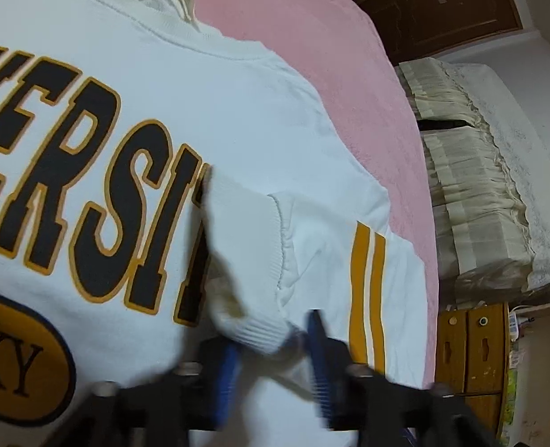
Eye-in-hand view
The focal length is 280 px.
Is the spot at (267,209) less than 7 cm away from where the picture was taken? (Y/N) N
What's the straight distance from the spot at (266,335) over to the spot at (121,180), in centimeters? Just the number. 8.0
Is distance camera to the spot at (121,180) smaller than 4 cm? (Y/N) N
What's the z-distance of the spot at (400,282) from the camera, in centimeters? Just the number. 25.4
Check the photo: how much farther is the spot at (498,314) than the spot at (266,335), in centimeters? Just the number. 63.6
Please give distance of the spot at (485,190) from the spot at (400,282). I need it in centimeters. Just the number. 98.1
